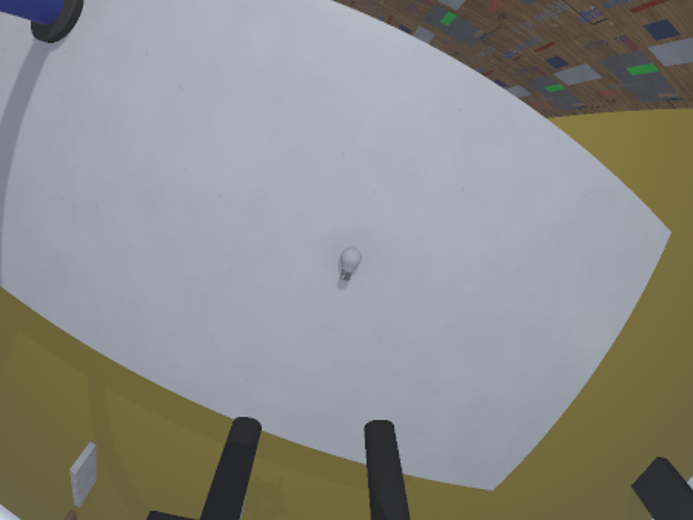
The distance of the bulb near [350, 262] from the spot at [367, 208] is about 0.06 m.
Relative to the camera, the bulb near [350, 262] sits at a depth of 0.38 m.
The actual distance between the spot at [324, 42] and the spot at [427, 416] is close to 0.49 m.
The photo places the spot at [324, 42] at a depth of 0.33 m.
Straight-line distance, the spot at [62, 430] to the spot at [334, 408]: 2.18 m.
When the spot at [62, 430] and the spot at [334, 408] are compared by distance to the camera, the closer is the spot at [334, 408].
